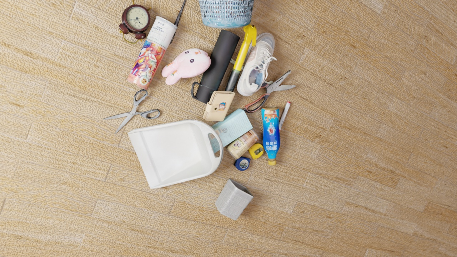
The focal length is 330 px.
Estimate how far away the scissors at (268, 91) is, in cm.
116.9
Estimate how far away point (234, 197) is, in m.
1.159
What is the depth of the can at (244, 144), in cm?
118.0
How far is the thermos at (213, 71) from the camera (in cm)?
107.1
